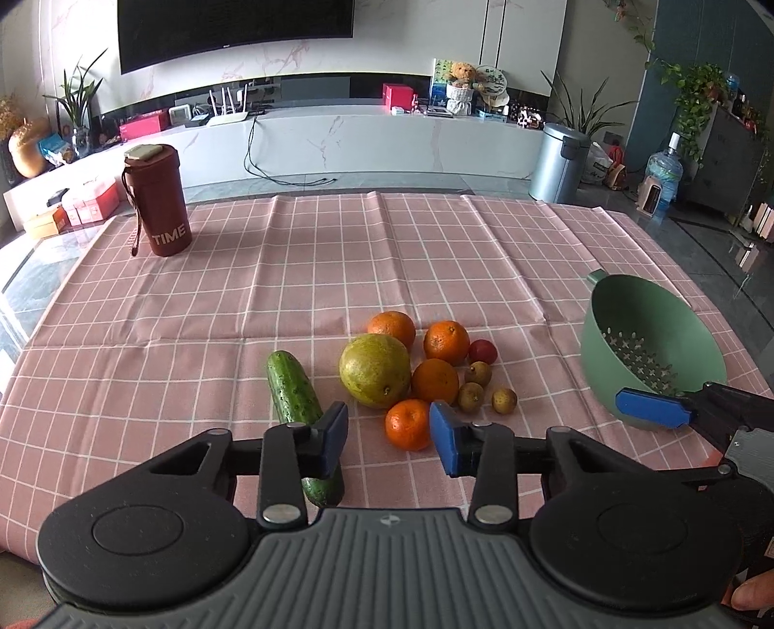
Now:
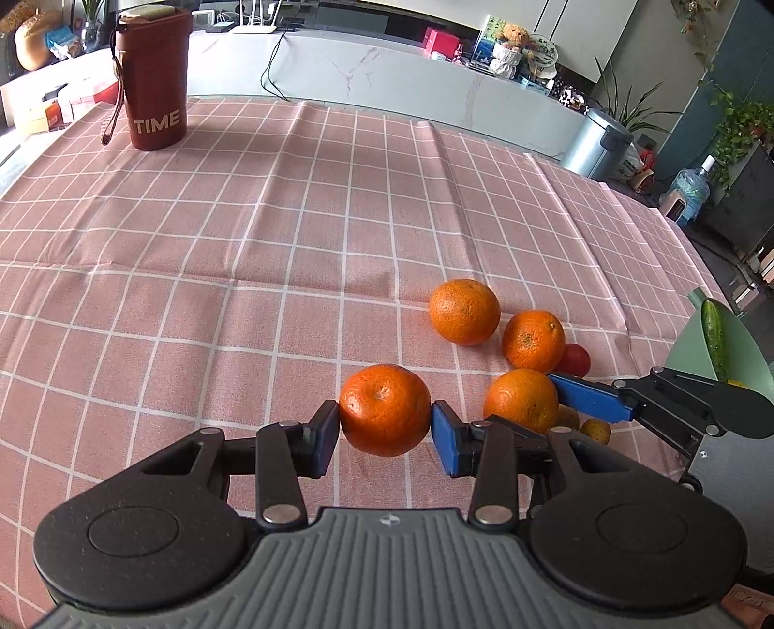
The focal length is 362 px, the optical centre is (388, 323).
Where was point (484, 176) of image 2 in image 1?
[421, 227]
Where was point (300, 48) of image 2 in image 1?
[272, 130]
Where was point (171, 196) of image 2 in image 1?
[192, 289]
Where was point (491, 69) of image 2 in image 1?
[448, 110]
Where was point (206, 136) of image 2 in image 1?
[207, 239]
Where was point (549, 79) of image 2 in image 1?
[504, 105]
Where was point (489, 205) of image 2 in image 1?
[423, 251]
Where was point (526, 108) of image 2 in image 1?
[488, 140]
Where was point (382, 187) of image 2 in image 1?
[338, 257]
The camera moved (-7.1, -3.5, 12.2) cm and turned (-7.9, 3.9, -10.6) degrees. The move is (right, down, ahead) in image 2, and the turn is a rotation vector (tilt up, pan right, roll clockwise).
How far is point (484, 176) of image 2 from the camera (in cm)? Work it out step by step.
In image 1: (421, 227)
Lens distortion: too large to triangulate
Depth by eye ≈ 41.3 cm
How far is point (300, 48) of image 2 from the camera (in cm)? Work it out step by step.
In image 1: (272, 130)
Lens distortion: too large to triangulate
Depth by eye ≈ 117.1 cm
